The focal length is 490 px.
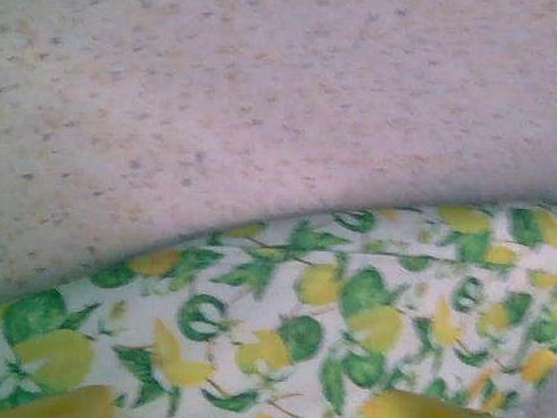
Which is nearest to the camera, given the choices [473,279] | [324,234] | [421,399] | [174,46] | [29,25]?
[421,399]

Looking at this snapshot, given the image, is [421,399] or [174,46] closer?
[421,399]

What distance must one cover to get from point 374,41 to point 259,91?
0.064 m

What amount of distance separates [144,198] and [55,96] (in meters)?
0.050

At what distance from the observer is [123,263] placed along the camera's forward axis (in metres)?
0.185

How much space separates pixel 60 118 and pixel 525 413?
1.065ft

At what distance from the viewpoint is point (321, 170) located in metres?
0.228

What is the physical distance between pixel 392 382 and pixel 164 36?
0.176 m

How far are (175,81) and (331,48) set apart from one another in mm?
74

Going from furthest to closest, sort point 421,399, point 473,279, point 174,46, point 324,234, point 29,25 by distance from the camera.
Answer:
point 473,279, point 324,234, point 174,46, point 29,25, point 421,399

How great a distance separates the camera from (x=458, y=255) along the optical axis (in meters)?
0.235

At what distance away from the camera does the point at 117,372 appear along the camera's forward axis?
170 mm

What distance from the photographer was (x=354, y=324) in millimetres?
212

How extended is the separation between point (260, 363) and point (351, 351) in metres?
0.042

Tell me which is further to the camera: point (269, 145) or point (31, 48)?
point (269, 145)

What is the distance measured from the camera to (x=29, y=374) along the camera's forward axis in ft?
0.507

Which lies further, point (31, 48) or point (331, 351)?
point (331, 351)

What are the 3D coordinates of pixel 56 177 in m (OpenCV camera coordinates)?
(-0.083, -0.012, 0.176)

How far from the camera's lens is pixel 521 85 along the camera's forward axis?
28.0 centimetres

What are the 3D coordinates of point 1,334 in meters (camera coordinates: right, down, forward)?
(-0.093, 0.042, 0.153)

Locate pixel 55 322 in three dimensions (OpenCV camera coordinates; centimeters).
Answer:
(-7.7, 3.9, 16.1)

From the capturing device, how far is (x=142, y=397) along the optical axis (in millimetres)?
173

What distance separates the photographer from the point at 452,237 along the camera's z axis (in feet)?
0.766
